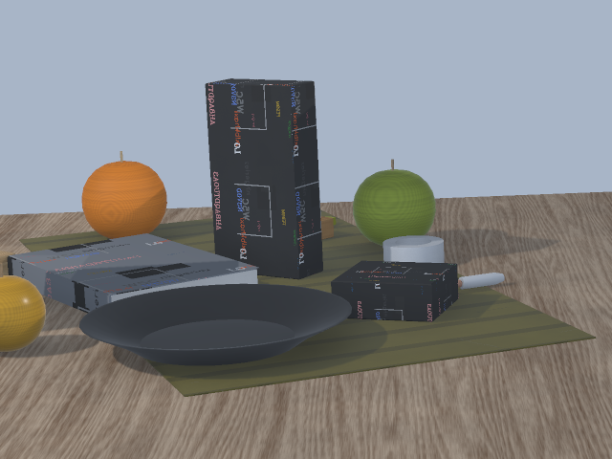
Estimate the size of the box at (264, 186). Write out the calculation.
Actual size ≈ 16.9 cm
Edges: (259, 80), (269, 276)
Apparent size = √((269 - 259)² + (276 - 80)²) = 196 px
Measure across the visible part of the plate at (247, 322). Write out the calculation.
Actual size ≈ 19.0 cm
Edges: (83, 332), (346, 317)
Apparent size = √((346 - 83)² + (332 - 317)²) = 263 px
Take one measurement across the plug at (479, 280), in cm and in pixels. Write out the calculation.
Actual size ≈ 3.9 cm
Edges: (458, 283), (503, 277)
Apparent size = √((503 - 458)² + (283 - 277)²) = 45 px
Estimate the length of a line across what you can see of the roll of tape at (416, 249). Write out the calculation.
Actual size ≈ 5.1 cm
Edges: (383, 249), (443, 249)
Apparent size = 443 - 383 = 60 px
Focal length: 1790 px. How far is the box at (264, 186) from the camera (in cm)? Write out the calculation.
Depth = focal length × actual size / apparent size = 1790 × 16.9 / 196 = 154.3 cm
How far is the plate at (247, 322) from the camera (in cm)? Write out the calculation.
Depth = focal length × actual size / apparent size = 1790 × 19.0 / 263 = 129.3 cm
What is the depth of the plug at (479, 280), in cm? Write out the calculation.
Depth = focal length × actual size / apparent size = 1790 × 3.9 / 45 = 155.1 cm
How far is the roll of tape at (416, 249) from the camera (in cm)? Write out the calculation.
Depth = focal length × actual size / apparent size = 1790 × 5.1 / 60 = 152.2 cm
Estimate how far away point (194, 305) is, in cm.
140.2
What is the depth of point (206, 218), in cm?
183.5
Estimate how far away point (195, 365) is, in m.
1.274
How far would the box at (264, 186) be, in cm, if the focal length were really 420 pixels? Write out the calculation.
Depth = focal length × actual size / apparent size = 420 × 16.9 / 196 = 36.2 cm
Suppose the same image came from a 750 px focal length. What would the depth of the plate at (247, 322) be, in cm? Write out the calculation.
Depth = focal length × actual size / apparent size = 750 × 19.0 / 263 = 54.2 cm
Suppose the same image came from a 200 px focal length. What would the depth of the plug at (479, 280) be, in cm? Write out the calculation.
Depth = focal length × actual size / apparent size = 200 × 3.9 / 45 = 17.3 cm
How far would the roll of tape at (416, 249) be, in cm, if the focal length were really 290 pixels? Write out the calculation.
Depth = focal length × actual size / apparent size = 290 × 5.1 / 60 = 24.6 cm
